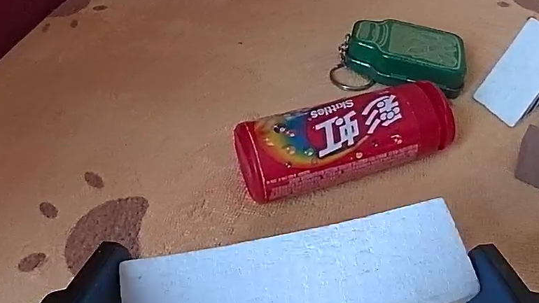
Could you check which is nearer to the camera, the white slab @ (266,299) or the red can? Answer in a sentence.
Measured from the camera, the closer of the white slab @ (266,299) and the red can is the white slab.
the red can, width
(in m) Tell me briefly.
In reality, the red can is 0.032 m wide.
